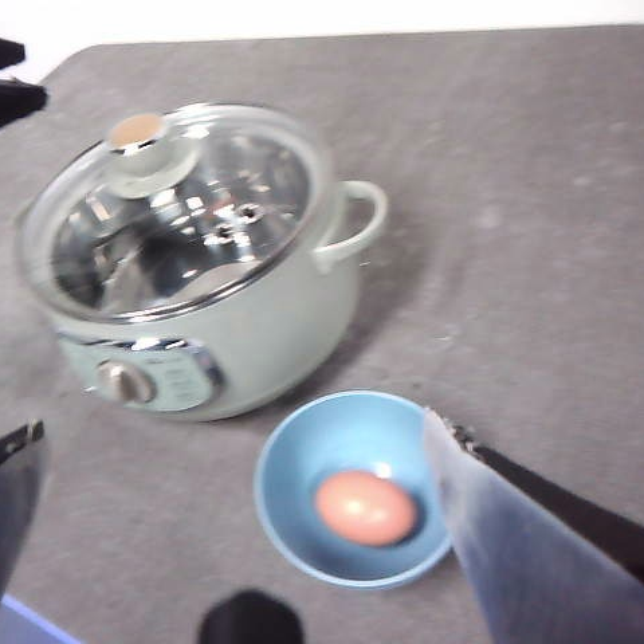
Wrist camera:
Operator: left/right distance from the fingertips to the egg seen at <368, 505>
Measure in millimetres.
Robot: Estimate: 74 millimetres right.
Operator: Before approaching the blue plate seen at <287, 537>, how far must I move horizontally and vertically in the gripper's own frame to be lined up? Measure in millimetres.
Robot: It's 27 millimetres right and 172 millimetres down in the gripper's frame.
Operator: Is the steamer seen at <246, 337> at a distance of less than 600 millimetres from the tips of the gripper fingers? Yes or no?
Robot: Yes
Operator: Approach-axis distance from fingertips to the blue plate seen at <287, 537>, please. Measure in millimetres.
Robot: 166 millimetres forward.
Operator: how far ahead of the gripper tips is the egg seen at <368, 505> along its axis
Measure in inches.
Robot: 6.9 inches along the approach axis.
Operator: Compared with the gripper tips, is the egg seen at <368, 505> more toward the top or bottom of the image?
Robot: The egg seen at <368, 505> is closer to the bottom edge than the gripper tips.
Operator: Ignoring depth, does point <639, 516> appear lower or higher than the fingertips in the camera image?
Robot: In the camera image, point <639, 516> appears lower than the fingertips.
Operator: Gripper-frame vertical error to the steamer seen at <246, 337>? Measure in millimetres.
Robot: The gripper's vertical error to the steamer seen at <246, 337>, expressed in its own frame, is 78 millimetres down.
